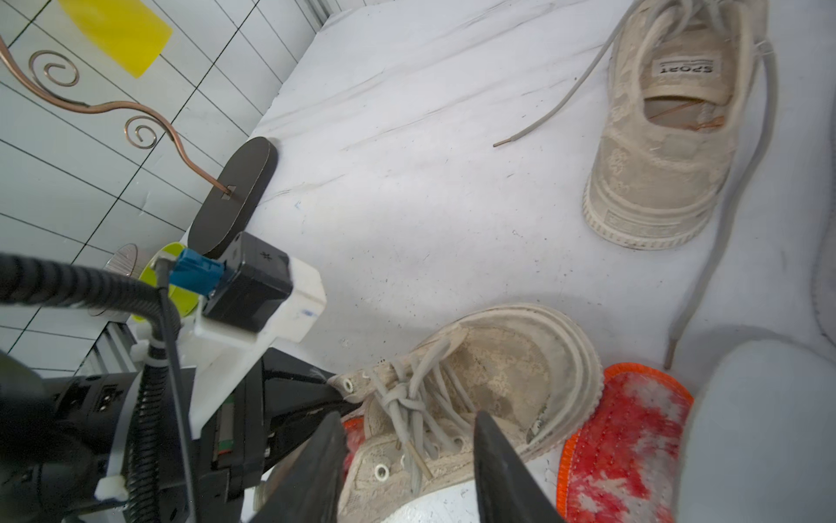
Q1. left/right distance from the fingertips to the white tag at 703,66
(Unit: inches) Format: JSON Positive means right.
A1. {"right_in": 7.8}

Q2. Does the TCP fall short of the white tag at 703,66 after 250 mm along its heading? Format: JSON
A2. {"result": false}

